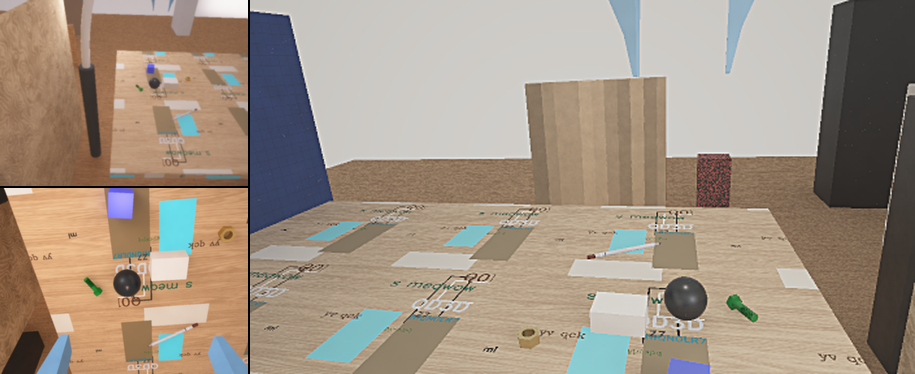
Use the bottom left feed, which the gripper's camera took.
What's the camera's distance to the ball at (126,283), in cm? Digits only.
40.4
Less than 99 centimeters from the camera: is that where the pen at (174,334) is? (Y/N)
Y
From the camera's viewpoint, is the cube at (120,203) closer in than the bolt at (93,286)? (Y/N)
Y
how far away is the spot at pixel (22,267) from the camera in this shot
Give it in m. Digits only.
1.025
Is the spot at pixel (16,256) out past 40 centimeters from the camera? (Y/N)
Y
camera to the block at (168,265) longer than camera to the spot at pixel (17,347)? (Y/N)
N
